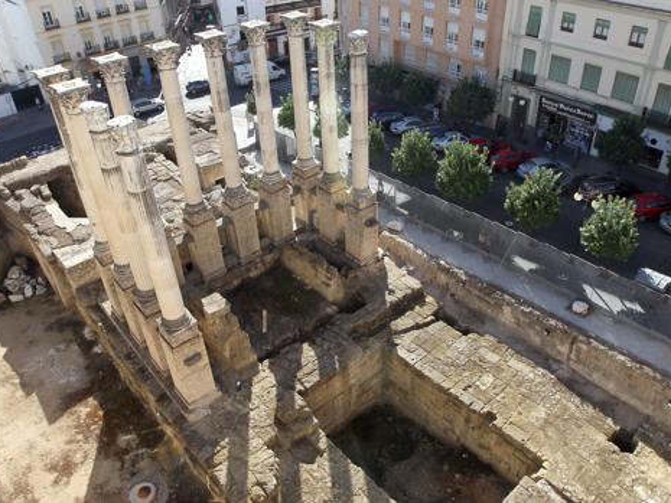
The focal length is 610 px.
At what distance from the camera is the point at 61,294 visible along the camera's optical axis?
24339mm

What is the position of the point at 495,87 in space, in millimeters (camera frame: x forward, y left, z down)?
(39902, -10647, -10927)

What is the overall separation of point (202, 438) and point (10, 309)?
12.5 meters

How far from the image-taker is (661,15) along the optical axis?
99.9 feet

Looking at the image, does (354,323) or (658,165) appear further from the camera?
(658,165)

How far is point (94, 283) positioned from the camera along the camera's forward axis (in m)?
22.7

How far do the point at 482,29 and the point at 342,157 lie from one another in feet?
41.6

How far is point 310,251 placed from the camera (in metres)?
23.3

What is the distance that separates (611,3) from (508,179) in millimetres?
10752

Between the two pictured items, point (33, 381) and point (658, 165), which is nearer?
point (33, 381)

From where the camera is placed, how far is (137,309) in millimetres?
18302

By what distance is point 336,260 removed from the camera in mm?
23577

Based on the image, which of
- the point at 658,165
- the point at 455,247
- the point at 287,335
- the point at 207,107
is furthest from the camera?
the point at 207,107

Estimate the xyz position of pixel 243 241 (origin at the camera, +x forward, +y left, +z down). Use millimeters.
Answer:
(22837, 3444, -378)

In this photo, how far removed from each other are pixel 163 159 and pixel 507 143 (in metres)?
21.6

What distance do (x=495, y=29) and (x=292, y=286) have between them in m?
24.6

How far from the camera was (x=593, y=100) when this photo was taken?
35375mm

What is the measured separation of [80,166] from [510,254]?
58.3ft

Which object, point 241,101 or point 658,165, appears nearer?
point 658,165

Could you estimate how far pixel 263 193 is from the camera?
23185mm

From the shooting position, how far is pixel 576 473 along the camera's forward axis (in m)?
16.6

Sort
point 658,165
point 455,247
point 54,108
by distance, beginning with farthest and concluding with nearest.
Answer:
point 658,165, point 455,247, point 54,108

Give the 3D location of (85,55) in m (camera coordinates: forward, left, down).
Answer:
(48.73, 19.70, -15.51)
